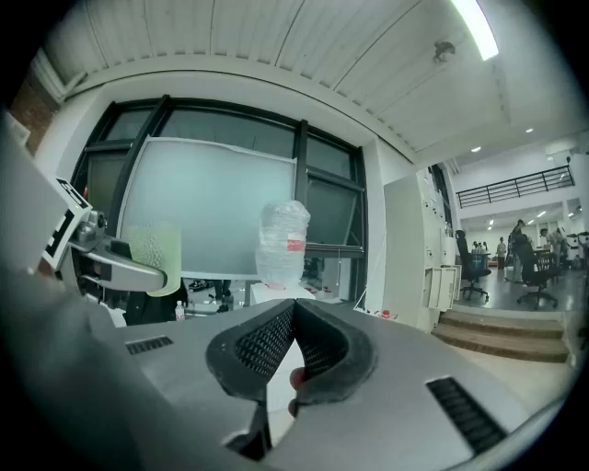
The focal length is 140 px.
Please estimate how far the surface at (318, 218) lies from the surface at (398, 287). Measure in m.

1.107 meters

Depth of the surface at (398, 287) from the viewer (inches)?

45.1 inches

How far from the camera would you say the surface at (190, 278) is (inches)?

41.5 inches

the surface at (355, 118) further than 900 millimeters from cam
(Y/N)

Y

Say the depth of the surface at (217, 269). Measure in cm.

106.3 centimeters

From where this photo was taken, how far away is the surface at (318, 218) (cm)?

153.6 centimeters

